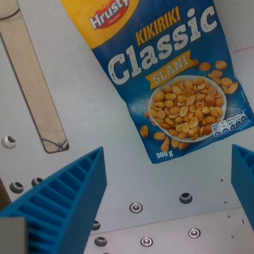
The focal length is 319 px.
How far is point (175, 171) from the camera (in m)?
0.425
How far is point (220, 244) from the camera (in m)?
0.472
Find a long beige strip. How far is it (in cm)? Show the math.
Pixel: (31, 79)
Endpoints: (17, 79), (42, 71)
Size in the image = sqrt((42 - 17)^2 + (79 - 71)^2) = 26 px
Real size: about 3.1 cm
Depth = focal length * real size / size in the image = 319 * 3.1 / 26 = 38.0 cm
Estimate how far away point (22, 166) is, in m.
0.422
